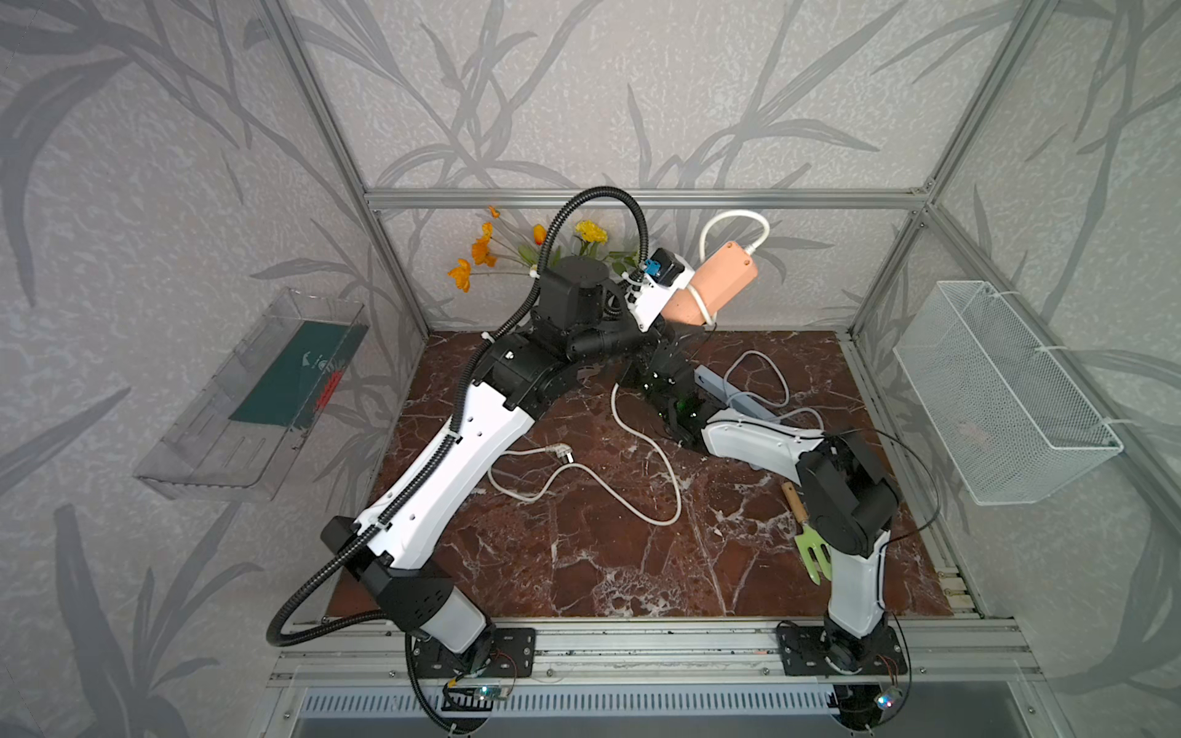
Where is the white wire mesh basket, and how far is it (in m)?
(1021, 436), 0.623 m
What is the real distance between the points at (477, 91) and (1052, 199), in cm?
97.8
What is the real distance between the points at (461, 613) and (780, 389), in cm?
83.8
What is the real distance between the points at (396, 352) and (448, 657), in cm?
72.0
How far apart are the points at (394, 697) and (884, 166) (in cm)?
131.7
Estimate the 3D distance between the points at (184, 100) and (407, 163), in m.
0.361
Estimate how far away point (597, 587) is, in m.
0.821
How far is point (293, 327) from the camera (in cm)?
78.9
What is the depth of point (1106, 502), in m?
0.638
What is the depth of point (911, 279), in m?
1.056
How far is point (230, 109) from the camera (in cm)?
66.0
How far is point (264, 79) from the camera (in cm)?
71.7
